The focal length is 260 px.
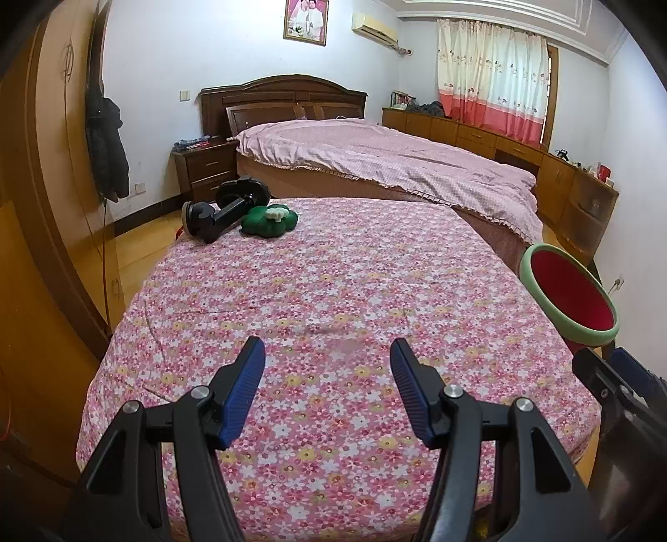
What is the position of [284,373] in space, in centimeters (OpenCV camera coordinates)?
(-4.1, 8.6, 21.2)

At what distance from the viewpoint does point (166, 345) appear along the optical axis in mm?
222

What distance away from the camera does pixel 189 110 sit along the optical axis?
4.844 feet

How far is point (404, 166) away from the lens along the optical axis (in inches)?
41.39

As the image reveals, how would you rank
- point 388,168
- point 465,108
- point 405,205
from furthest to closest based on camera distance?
1. point 465,108
2. point 388,168
3. point 405,205

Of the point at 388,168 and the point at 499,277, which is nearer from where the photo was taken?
the point at 499,277

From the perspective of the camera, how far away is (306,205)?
504mm

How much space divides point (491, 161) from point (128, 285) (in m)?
2.780

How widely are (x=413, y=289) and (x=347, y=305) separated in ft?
0.295

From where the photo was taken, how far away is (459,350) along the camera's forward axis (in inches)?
9.16

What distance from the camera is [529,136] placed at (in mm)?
2108

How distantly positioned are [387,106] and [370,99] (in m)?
0.430

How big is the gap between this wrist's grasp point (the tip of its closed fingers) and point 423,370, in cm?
5.6

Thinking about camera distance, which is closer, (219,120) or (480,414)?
(480,414)

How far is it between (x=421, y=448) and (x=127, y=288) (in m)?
1.505

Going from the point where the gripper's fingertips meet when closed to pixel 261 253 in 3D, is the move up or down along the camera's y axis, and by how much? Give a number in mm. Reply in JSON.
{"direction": "up", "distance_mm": 67}

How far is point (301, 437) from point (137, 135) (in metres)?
2.128

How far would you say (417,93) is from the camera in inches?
113.85

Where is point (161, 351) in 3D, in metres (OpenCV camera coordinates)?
(-0.173, 0.078, 0.214)

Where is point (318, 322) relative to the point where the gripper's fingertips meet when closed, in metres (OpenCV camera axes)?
(-0.012, 0.013, 0.128)

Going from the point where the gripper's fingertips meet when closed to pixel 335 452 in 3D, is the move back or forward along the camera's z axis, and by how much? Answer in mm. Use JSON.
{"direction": "forward", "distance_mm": 25}

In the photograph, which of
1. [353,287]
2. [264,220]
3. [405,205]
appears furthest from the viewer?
[405,205]

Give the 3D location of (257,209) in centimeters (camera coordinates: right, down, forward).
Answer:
(-12.7, -11.5, 42.3)

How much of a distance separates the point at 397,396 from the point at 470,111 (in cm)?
359.3

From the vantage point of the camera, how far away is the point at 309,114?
2.199 metres

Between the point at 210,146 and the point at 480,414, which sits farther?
the point at 210,146

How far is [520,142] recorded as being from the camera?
2.050 m
